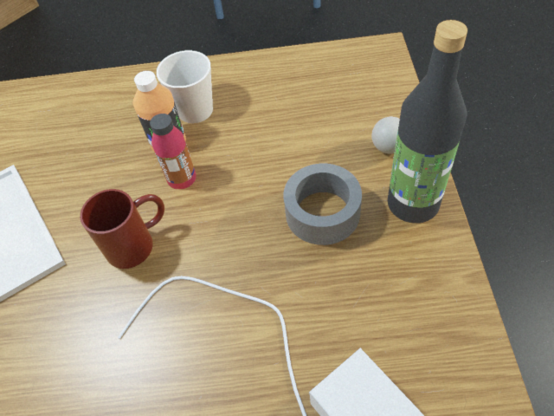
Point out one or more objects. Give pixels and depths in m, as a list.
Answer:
- mug (128,236): 0.709 m
- bottle (429,132): 0.613 m

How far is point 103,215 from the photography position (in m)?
0.753

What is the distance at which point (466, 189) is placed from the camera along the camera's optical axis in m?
1.541

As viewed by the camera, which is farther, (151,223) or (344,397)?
(151,223)

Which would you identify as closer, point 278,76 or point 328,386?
point 328,386

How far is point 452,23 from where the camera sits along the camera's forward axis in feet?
1.788

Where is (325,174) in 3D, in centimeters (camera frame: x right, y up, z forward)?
(6.9, 4.8, 77.4)

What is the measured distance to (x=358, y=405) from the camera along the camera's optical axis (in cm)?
58.1

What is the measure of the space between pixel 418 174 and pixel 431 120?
0.298 ft

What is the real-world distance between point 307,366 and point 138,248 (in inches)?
11.01

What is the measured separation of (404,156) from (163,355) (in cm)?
39.7

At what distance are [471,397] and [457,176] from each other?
1.040 meters

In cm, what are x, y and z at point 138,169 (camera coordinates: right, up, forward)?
(-22.3, 6.2, 86.5)

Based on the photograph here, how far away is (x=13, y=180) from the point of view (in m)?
0.869

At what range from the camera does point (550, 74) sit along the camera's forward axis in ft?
5.822

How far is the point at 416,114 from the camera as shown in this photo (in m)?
0.612

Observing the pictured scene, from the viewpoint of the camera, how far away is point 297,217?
28.75 inches

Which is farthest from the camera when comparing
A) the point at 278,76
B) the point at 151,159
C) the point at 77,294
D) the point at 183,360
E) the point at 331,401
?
the point at 278,76
